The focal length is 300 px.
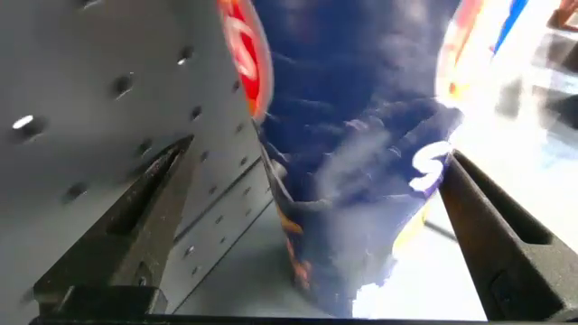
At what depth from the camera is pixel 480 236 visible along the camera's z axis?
0.299ft

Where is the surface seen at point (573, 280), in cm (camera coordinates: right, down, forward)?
(6.8, 2.6, 6.9)

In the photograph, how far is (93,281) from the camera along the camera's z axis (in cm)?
6.7

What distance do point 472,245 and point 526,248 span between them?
0.064ft

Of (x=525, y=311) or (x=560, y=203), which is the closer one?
(x=525, y=311)

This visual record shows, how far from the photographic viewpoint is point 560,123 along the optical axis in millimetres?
295

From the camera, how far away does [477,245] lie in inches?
3.67

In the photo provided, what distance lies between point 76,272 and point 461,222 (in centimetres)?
11.4

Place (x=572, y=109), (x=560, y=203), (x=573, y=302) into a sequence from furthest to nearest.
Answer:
(x=572, y=109) > (x=560, y=203) > (x=573, y=302)

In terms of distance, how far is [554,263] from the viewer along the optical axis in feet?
0.239

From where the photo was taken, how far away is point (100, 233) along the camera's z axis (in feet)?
0.253

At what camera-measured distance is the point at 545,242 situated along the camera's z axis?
7.9 cm

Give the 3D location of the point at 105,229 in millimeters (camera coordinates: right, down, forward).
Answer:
(-48, 16, 78)

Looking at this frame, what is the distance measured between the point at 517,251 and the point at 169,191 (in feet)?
0.336

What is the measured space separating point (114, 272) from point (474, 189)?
10.6 centimetres

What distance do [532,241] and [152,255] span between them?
0.356ft

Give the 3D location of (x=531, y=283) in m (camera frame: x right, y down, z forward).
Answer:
(0.061, 0.028, 0.073)

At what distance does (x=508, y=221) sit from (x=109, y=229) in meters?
0.113

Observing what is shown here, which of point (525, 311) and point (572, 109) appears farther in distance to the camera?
point (572, 109)

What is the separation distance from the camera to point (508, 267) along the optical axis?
80 millimetres

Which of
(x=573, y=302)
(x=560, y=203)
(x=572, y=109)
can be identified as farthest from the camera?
(x=572, y=109)

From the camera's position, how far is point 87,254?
7.2cm
